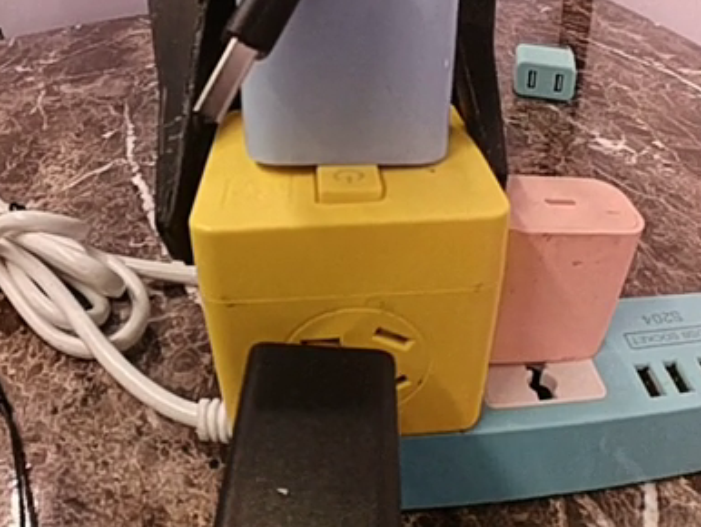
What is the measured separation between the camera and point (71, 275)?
214mm

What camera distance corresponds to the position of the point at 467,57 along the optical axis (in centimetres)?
13.7

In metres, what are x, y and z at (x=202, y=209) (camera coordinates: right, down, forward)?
(-0.025, -0.009, 0.105)

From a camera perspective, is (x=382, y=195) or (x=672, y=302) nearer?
(x=382, y=195)

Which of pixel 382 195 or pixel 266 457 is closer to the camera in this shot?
pixel 266 457

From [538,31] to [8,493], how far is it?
0.531 meters

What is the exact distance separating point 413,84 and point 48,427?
0.156m

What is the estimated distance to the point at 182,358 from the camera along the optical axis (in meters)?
0.208

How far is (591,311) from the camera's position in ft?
0.503

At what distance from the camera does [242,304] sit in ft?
0.359

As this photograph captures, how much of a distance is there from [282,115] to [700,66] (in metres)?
0.503

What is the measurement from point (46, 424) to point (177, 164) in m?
0.108

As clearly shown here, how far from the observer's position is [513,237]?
138 mm

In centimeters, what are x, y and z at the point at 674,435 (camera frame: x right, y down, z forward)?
(9.0, 4.7, 15.3)

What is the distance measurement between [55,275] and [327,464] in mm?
168

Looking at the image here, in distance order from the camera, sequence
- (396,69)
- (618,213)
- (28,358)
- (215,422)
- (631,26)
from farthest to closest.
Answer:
1. (631,26)
2. (28,358)
3. (215,422)
4. (618,213)
5. (396,69)

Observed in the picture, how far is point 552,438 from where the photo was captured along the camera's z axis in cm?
14.7

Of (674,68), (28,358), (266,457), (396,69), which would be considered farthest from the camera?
(674,68)

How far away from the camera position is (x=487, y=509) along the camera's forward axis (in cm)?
16.2

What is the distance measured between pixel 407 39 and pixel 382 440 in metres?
0.066

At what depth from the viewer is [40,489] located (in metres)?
0.161

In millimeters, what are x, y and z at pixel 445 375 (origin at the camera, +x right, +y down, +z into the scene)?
(20, 23, 126)

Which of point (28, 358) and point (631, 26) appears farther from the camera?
point (631, 26)
